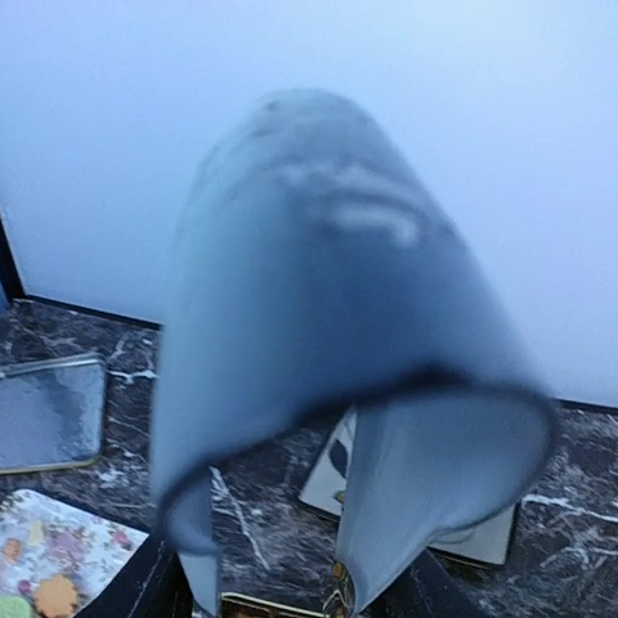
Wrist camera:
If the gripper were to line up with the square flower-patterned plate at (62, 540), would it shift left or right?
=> left
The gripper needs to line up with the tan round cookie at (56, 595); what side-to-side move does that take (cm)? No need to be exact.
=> left: 19cm
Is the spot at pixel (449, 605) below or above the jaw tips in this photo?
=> below
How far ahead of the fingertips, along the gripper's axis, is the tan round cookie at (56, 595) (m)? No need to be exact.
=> about 0.09m
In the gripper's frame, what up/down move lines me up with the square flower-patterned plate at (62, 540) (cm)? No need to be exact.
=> down: 26cm
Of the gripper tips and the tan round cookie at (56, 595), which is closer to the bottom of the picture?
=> the tan round cookie at (56, 595)
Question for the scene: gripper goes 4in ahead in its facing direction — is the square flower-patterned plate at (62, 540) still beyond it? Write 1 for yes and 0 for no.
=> 1
